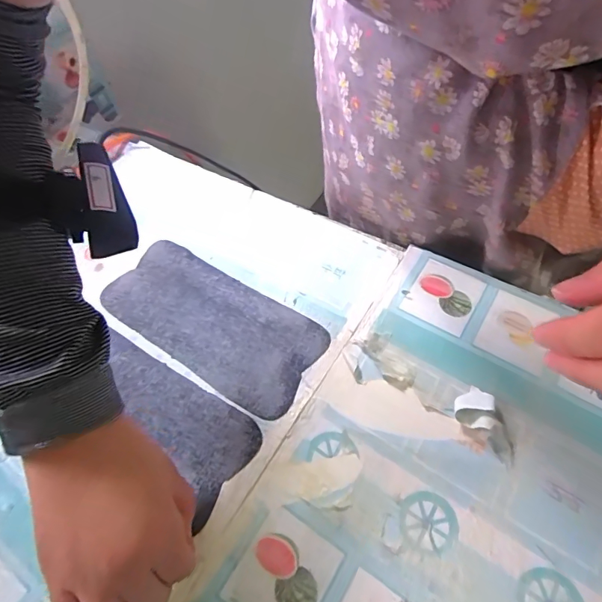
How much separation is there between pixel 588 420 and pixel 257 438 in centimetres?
25.9

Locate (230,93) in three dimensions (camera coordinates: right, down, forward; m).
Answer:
(-0.104, -0.309, 0.645)

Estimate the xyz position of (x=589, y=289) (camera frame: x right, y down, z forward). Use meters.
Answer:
(0.122, -0.005, 0.184)

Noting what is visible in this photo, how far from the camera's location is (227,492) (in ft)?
1.124

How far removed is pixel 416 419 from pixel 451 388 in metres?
0.039

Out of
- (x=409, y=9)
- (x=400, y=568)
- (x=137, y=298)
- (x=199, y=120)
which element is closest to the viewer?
(x=409, y=9)

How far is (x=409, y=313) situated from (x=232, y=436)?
18.8 cm

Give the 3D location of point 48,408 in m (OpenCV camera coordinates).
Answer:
(-0.136, 0.057, 0.246)

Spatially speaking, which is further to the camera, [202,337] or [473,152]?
[202,337]

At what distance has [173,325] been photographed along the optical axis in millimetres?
428

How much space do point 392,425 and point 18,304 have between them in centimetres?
27.5

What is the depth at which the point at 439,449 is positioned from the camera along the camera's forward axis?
0.348 m

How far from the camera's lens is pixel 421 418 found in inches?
14.15

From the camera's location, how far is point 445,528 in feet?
1.045

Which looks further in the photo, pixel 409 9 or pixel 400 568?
pixel 400 568

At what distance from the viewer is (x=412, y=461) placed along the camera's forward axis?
1.131ft

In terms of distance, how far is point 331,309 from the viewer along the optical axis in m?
0.420

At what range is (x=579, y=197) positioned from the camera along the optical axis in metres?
0.306

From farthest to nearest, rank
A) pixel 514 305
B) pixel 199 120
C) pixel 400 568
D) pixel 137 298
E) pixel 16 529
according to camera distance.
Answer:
pixel 199 120 → pixel 137 298 → pixel 514 305 → pixel 16 529 → pixel 400 568

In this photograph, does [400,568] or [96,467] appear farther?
[400,568]

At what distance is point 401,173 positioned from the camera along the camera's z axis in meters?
0.373

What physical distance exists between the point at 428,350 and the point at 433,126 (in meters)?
0.187

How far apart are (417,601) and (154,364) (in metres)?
0.268
